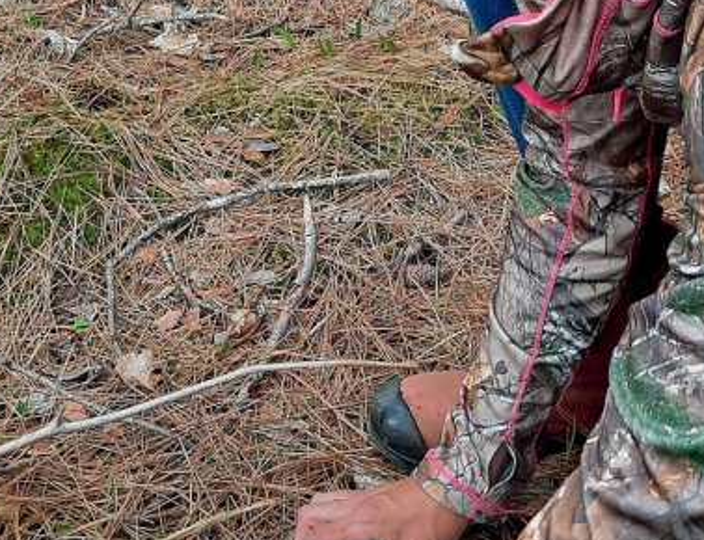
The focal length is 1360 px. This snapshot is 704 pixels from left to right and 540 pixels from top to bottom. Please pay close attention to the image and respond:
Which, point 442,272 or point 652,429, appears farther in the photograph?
point 442,272

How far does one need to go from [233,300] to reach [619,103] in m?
0.90

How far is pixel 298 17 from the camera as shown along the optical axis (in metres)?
2.76

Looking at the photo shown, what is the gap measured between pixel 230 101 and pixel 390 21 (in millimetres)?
416

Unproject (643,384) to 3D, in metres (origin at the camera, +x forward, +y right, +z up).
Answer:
(1.05, 0.23, -0.09)

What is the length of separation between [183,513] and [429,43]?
1.16 metres

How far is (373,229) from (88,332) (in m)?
0.49

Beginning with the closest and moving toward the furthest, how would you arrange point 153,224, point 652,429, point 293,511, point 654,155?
point 652,429 → point 654,155 → point 293,511 → point 153,224

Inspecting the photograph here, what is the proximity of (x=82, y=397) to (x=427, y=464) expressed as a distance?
598mm

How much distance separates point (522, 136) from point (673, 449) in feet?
2.92

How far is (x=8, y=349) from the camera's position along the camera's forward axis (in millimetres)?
2105

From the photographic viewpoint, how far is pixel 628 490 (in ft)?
3.44

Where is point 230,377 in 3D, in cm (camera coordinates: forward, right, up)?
(196, -17, -15)

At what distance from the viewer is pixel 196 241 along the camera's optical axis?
2.28m

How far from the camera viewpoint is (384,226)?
2301 mm

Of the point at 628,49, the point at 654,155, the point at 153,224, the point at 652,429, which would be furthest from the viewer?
the point at 153,224

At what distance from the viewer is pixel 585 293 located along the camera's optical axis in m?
1.65

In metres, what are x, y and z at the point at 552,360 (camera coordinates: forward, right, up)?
(1.66, 0.25, -0.11)

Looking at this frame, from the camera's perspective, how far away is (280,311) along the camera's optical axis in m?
2.17

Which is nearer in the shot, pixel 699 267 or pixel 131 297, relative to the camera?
pixel 699 267

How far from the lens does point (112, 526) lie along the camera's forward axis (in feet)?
6.22

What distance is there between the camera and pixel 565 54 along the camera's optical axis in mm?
1247
